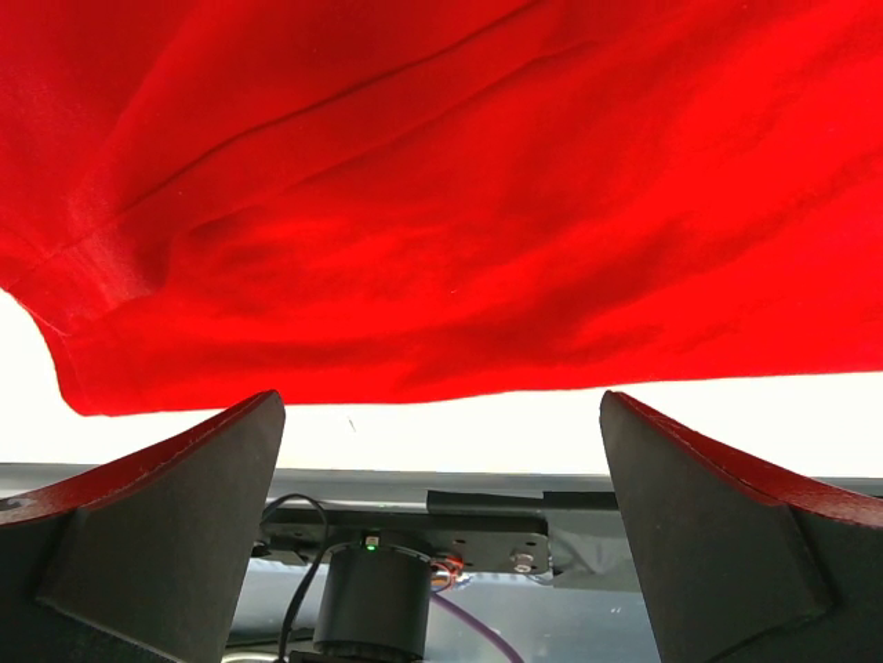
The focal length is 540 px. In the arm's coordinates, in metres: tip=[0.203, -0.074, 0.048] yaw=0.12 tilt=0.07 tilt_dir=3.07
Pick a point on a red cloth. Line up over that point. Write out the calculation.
Red cloth: pixel (326, 200)
Where the gripper would land: (446, 326)
Offset right in the picture ≈ -0.030 m
Offset up in the picture ≈ 0.044 m
Picture right, in the arm's axes = (cos(yaw), sin(yaw)) = (cos(0.12), sin(0.12)) = (0.993, 0.120)
Picture up, in the arm's axes = (-sin(yaw), cos(yaw)) = (-0.120, 0.993)
Move = offset right × picture right + offset up × picture up = -0.030 × (0.993, 0.120) + 0.044 × (-0.120, 0.993) = (-0.035, 0.040) m
Target = tip + move = (0.203, -0.074) + (-0.035, 0.040) = (0.168, -0.034) m
Distance to move = √((-0.035)² + 0.040²) = 0.053 m
Lined up before moving (within 0.02 m)? 0.053 ≥ 0.02, so no
